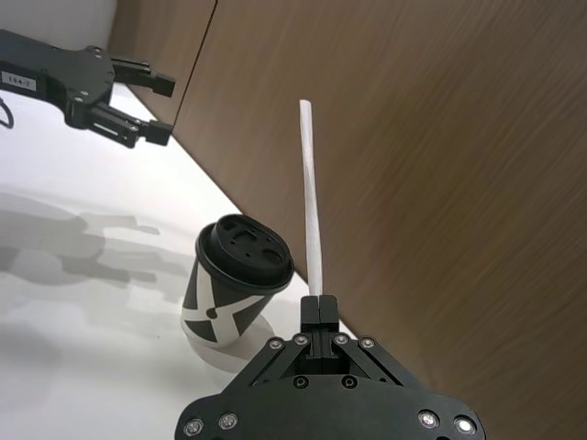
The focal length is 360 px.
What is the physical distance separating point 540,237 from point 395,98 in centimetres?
20.5

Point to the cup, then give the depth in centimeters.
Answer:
(234,275), 28.6 centimeters

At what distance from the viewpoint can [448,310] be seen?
0.38m

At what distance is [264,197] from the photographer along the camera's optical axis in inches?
21.61

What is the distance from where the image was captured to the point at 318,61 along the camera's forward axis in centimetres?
47.0

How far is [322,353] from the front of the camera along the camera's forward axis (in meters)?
0.15

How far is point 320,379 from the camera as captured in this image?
11.4cm

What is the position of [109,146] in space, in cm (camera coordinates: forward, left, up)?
(56.1, 29.1, 11.6)

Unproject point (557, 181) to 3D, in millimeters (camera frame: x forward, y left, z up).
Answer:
(313, -230, 34)

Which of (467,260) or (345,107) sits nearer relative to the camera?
(467,260)

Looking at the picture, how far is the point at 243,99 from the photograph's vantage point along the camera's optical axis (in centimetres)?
56.8

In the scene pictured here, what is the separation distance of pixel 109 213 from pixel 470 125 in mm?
412

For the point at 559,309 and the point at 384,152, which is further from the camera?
the point at 384,152

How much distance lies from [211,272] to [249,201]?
294 mm

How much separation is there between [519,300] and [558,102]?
0.593ft

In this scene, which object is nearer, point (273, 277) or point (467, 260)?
point (273, 277)

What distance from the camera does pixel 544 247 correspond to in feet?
1.05

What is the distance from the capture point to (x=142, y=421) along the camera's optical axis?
25.8 centimetres

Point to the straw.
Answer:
(312, 202)
